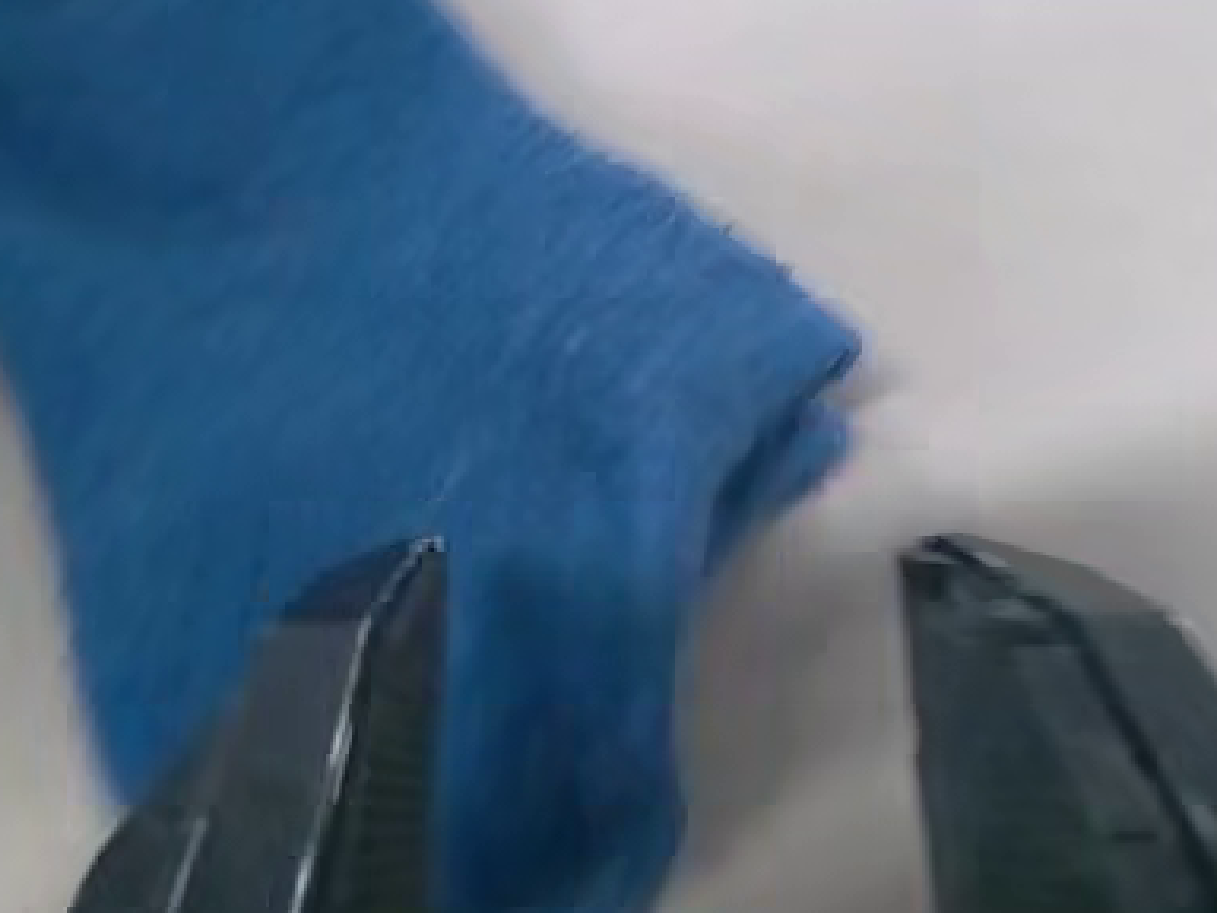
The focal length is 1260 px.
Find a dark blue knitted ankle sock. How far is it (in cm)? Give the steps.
Position in the image: (309, 305)
Endpoints: (67, 598), (522, 100)
Apparent size = √((522 - 67)² + (598 - 100)²) = 675 px
Physical size ≈ 7.9 cm
Depth = focal length · physical size / apparent size = 1260 · 7.9 / 675 = 14.7 cm
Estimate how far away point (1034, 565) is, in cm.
8.9
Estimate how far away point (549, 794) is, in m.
0.104
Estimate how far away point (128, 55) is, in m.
0.154
